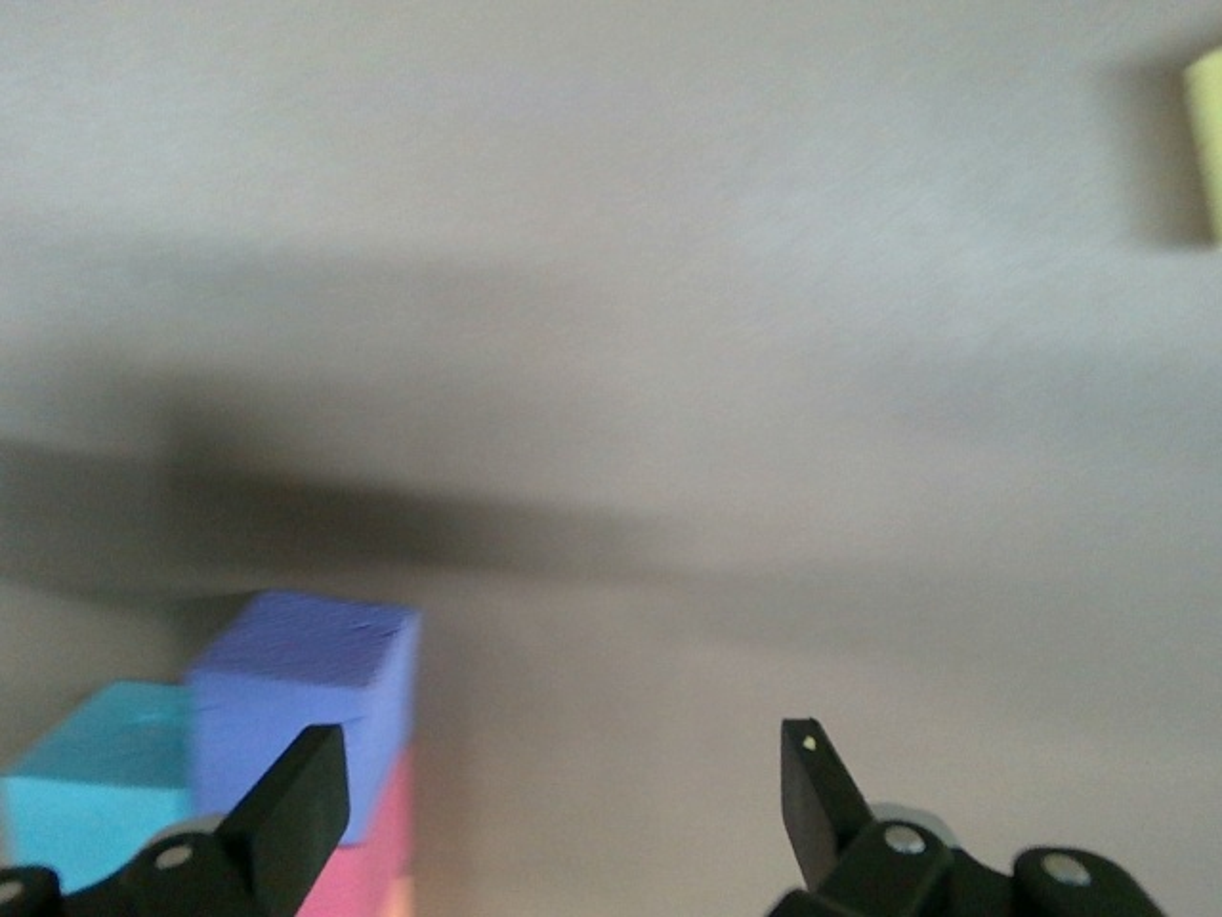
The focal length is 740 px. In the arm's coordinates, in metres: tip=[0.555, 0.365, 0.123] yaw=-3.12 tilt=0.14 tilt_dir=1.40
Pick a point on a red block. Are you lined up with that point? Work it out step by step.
Red block: at (354, 883)
Spot straight below the gripper: (592, 535)
Error right in the picture ≈ -0.080 m
Error up in the picture ≈ -0.102 m
Picture right, in the arm's axes = (cos(yaw), sin(yaw)) = (cos(-3.12), sin(-3.12)) = (-1.000, -0.022)
Picture up, in the arm's axes = (-sin(yaw), cos(yaw)) = (0.022, -1.000)
Move = error right · picture right + error up · picture up = -0.080 · (-1.000, -0.022) + (-0.102) · (0.022, -1.000) = (0.078, 0.104) m
New position = tip + move = (0.555, 0.365) + (0.078, 0.104) = (0.633, 0.469) m
Distance to move = √(0.078² + 0.104²) = 0.130 m
Lined up (within 0.02 m)? 0.130 ≥ 0.02, so no
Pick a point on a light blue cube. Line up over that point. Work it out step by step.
Light blue cube: at (100, 784)
Spot straight below the gripper: (592, 535)
Error right in the picture ≈ -0.160 m
Error up in the picture ≈ -0.064 m
Picture right, in the arm's axes = (cos(yaw), sin(yaw)) = (cos(-3.12), sin(-3.12)) = (-1.000, -0.022)
Picture up, in the arm's axes = (-sin(yaw), cos(yaw)) = (0.022, -1.000)
Move = error right · picture right + error up · picture up = -0.160 · (-1.000, -0.022) + (-0.064) · (0.022, -1.000) = (0.159, 0.068) m
New position = tip + move = (0.555, 0.365) + (0.159, 0.068) = (0.714, 0.433) m
Distance to move = √(0.159² + 0.068²) = 0.173 m
Lined up before the move (within 0.02 m)? 0.173 ≥ 0.02, so no
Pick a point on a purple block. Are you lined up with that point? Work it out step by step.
Purple block: at (302, 660)
Spot straight below the gripper: (592, 535)
Error right in the picture ≈ -0.095 m
Error up in the picture ≈ -0.027 m
Picture right, in the arm's axes = (cos(yaw), sin(yaw)) = (cos(-3.12), sin(-3.12)) = (-1.000, -0.022)
Picture up, in the arm's axes = (-sin(yaw), cos(yaw)) = (0.022, -1.000)
Move = error right · picture right + error up · picture up = -0.095 · (-1.000, -0.022) + (-0.027) · (0.022, -1.000) = (0.094, 0.029) m
New position = tip + move = (0.555, 0.365) + (0.094, 0.029) = (0.649, 0.394) m
Distance to move = √(0.094² + 0.029²) = 0.098 m
Lined up (within 0.02 m)? 0.098 ≥ 0.02, so no
